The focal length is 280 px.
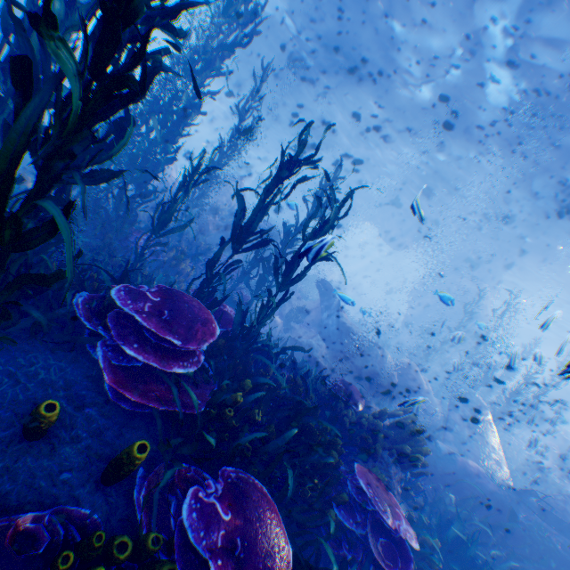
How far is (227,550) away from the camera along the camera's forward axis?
2205 mm

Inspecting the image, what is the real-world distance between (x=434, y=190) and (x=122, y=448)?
24.7 m

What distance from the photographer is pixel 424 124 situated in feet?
51.4

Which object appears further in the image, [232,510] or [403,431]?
[403,431]

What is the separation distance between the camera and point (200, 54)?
640cm

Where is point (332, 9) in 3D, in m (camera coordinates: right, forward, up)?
(2.12, 12.68, 12.26)

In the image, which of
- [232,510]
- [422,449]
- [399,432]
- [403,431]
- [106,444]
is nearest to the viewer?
[232,510]

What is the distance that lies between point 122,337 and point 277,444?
2.12 metres

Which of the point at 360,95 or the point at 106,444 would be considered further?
the point at 360,95

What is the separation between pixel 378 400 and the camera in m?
11.2

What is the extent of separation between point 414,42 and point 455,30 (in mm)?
1856

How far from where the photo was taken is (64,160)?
6.33 feet

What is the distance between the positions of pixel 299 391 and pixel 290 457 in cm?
164

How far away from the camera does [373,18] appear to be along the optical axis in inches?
462

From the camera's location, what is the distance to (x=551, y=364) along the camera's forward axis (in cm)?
5475

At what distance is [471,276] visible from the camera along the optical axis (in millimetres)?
27859

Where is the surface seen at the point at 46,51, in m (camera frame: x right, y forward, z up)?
(-1.89, 2.27, 1.86)

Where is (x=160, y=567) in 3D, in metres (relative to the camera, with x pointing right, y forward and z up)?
(-0.95, 2.19, -2.17)

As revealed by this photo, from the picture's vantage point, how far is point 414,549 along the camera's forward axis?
15.9 ft

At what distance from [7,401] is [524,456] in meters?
24.6

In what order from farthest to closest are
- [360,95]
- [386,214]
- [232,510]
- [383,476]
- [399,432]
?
[386,214]
[360,95]
[399,432]
[383,476]
[232,510]

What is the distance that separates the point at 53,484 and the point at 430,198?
26.8 m

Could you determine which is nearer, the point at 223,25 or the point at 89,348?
the point at 89,348
